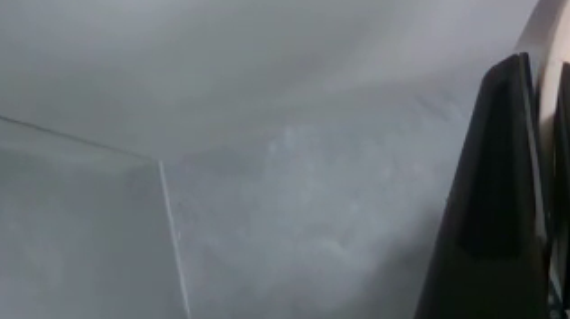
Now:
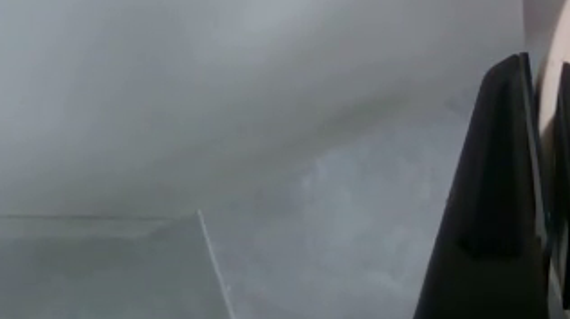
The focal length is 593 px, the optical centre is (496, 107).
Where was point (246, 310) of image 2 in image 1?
[194, 260]
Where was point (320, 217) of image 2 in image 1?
[281, 181]
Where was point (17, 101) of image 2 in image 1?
[136, 33]
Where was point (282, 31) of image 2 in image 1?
[351, 13]
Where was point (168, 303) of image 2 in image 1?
[133, 241]
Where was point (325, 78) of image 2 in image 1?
[351, 56]
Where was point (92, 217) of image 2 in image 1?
[93, 146]
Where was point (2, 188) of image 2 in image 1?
[58, 104]
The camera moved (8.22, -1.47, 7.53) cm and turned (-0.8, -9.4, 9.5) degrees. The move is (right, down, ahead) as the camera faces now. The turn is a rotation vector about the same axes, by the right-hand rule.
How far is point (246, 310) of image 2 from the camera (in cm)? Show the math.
In image 1: (194, 260)
Lens distortion: small
Without the rotation = (194, 260) rotated by (0.8, 9.4, -9.5) degrees = (335, 279)
Parallax in x = 335 - 246 = 89 px
Pixels from centre = 335 - 496 = -161 px
Depth = (focal length * move right - pixels from centre * move ahead) / parallax = (593 * 8.22 - (-161) * 7.53) / 89 = (4874.46 - (-1212.33)) / 89 = 6086.79 / 89 = 68.4 cm
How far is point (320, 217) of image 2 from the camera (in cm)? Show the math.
In image 1: (281, 181)
Lens distortion: small
Without the rotation = (281, 181) rotated by (0.8, 9.4, -9.5) degrees = (399, 195)
Parallax in x = 399 - 320 = 79 px
Pixels from centre = 399 - 496 = -97 px
Depth = (focal length * move right - pixels from centre * move ahead) / parallax = (593 * 8.22 - (-97) * 7.53) / 79 = (4874.46 - (-730.41)) / 79 = 5604.87 / 79 = 70.9 cm
